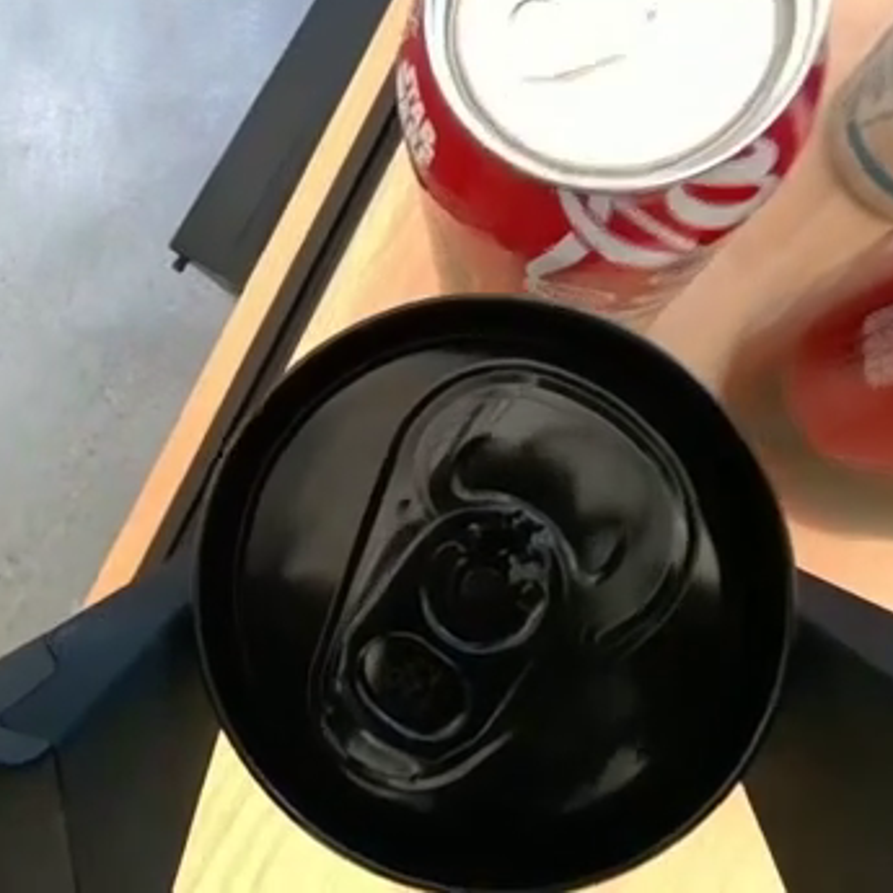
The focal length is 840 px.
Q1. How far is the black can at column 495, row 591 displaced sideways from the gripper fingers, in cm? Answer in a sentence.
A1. My estimate is 0.4cm right.

